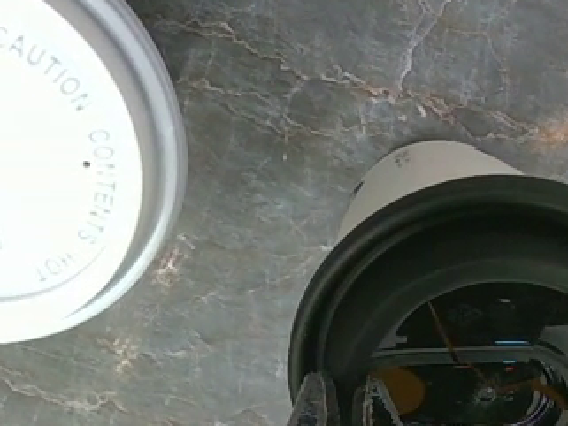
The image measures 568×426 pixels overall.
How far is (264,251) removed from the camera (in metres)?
0.263

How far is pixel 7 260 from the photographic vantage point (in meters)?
0.151

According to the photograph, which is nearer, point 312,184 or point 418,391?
point 418,391

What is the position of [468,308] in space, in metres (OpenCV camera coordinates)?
(0.039, 0.020, 0.141)

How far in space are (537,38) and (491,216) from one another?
12.5 centimetres

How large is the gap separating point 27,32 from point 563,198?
4.28 inches

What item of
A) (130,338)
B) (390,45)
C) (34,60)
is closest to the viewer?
(34,60)

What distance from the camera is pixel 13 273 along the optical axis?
15.2 cm

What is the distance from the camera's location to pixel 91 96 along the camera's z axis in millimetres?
139

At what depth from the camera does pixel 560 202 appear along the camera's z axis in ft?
0.460

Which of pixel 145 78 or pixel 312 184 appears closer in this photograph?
pixel 145 78

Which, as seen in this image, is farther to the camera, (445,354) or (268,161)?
(268,161)

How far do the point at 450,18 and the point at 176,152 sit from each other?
12.8cm

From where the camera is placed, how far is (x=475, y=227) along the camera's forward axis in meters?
0.141

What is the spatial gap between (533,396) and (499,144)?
0.128 meters

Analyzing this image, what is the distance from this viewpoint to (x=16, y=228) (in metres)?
0.149

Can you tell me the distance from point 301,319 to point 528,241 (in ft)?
0.171

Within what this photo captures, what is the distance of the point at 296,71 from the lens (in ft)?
0.795

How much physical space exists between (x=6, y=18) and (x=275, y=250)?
0.145 m

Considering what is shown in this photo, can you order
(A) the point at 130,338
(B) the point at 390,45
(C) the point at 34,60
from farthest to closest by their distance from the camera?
(A) the point at 130,338
(B) the point at 390,45
(C) the point at 34,60

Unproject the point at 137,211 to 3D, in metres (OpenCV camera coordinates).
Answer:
(-0.030, 0.000, 0.146)

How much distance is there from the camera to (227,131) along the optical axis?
24.8cm

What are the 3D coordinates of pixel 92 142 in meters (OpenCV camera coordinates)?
(-0.037, -0.013, 0.143)
